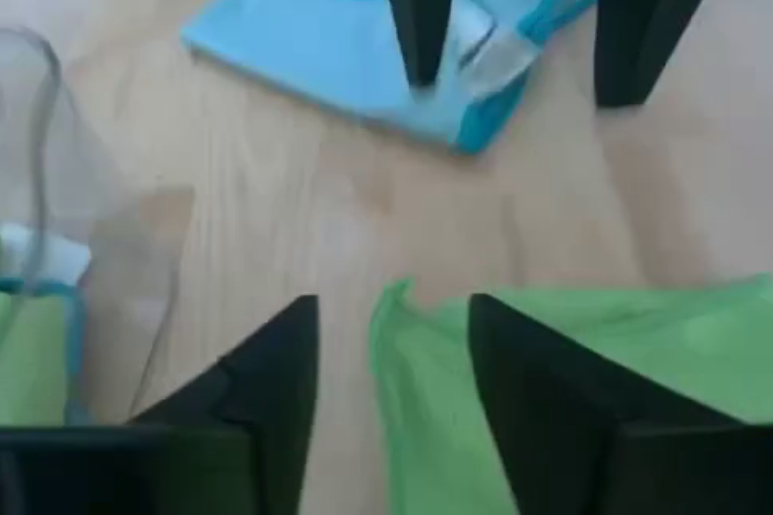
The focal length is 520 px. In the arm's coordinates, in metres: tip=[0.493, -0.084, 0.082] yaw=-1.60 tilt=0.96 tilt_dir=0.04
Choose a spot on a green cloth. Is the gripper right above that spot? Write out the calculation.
Green cloth: at (720, 340)
Going straight down, the gripper lands at: (403, 426)
Error right in the picture ≈ 0.113 m
Error up in the picture ≈ 0.024 m
Picture right, in the arm's axes = (cos(yaw), sin(yaw)) = (cos(-1.60), sin(-1.60)) = (-0.029, -1.000)
Picture up, in the arm's axes = (-sin(yaw), cos(yaw)) = (1.000, -0.029)
Move = error right × picture right + error up × picture up = 0.113 × (-0.029, -1.000) + 0.024 × (1.000, -0.029) = (0.021, -0.114) m
Target = tip + move = (0.493, -0.084) + (0.021, -0.114) = (0.514, -0.198) m
Length of the move = √(0.021² + (-0.114)²) = 0.116 m
Lined up (within 0.02 m)? 0.116 ≥ 0.02, so no
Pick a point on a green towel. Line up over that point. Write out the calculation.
Green towel: at (21, 389)
Going straight down, the gripper lands at: (403, 426)
Error right in the picture ≈ -0.115 m
Error up in the picture ≈ 0.003 m
Picture right, in the arm's axes = (cos(yaw), sin(yaw)) = (cos(-1.60), sin(-1.60)) = (-0.029, -1.000)
Picture up, in the arm's axes = (-sin(yaw), cos(yaw)) = (1.000, -0.029)
Move = error right × picture right + error up × picture up = -0.115 × (-0.029, -1.000) + 0.003 × (1.000, -0.029) = (0.006, 0.115) m
Target = tip + move = (0.493, -0.084) + (0.006, 0.115) = (0.499, 0.031) m
Length of the move = √(0.006² + 0.115²) = 0.115 m
Lined up already (within 0.02 m)? 0.115 ≥ 0.02, so no
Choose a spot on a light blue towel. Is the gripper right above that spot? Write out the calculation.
Light blue towel: at (297, 24)
Going straight down, the gripper lands at: (403, 426)
Error right in the picture ≈ -0.045 m
Error up in the picture ≈ 0.209 m
Picture right, in the arm's axes = (cos(yaw), sin(yaw)) = (cos(-1.60), sin(-1.60)) = (-0.029, -1.000)
Picture up, in the arm's axes = (-sin(yaw), cos(yaw)) = (1.000, -0.029)
Move = error right × picture right + error up × picture up = -0.045 × (-0.029, -1.000) + 0.209 × (1.000, -0.029) = (0.210, 0.039) m
Target = tip + move = (0.493, -0.084) + (0.210, 0.039) = (0.703, -0.045) m
Length of the move = √(0.210² + 0.039²) = 0.214 m
Lined up (within 0.02 m)? 0.214 ≥ 0.02, so no
